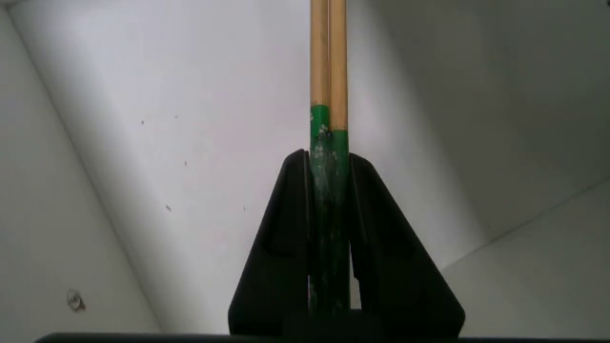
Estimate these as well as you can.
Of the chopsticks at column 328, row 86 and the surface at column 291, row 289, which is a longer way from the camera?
The chopsticks at column 328, row 86 is the more distant one.

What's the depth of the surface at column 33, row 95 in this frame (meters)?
Approximately 0.184m.

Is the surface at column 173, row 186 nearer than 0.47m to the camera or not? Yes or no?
Yes

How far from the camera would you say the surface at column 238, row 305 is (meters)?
The surface at column 238, row 305 sits about 0.070m away.

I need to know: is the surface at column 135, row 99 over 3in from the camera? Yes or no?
Yes

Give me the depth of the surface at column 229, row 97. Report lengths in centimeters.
Roughly 21.1cm from the viewpoint.

